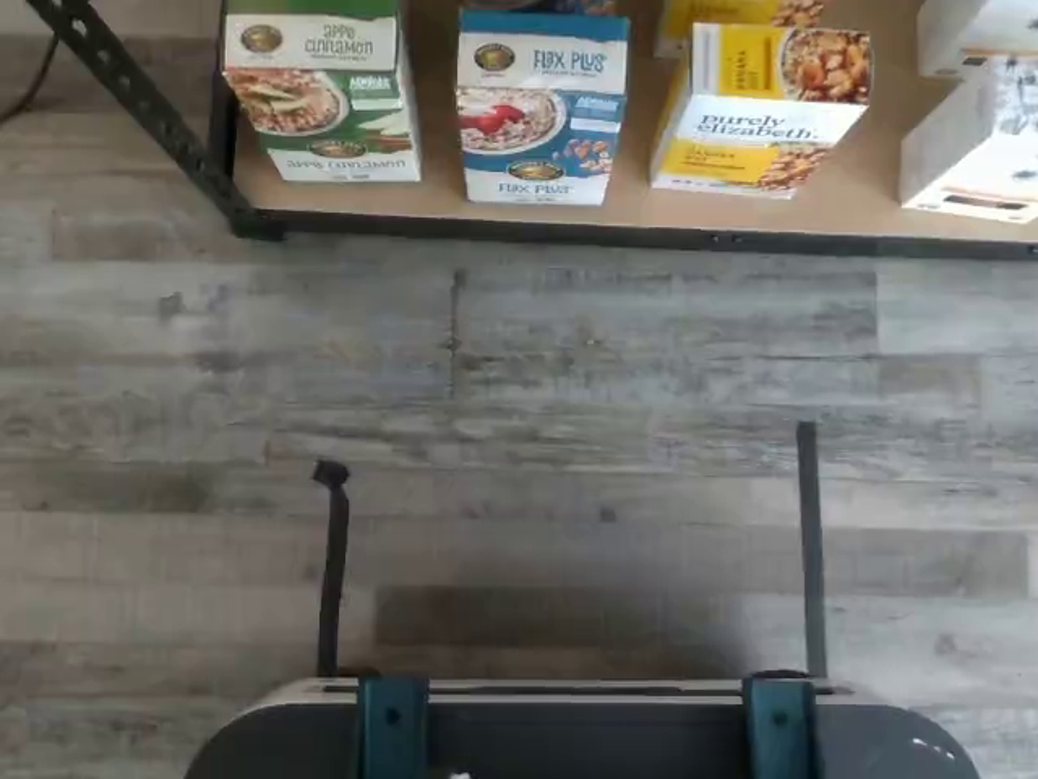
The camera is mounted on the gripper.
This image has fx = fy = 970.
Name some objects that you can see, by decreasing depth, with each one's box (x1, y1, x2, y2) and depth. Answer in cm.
black metal shelf: [26, 0, 1038, 260]; 79.0 cm
yellow and white box: [900, 57, 1038, 224]; 78.4 cm
yellow and white box: [650, 23, 873, 198]; 73.1 cm
green oatmeal box: [224, 0, 420, 182]; 72.3 cm
blue oatmeal box: [456, 11, 629, 204]; 71.5 cm

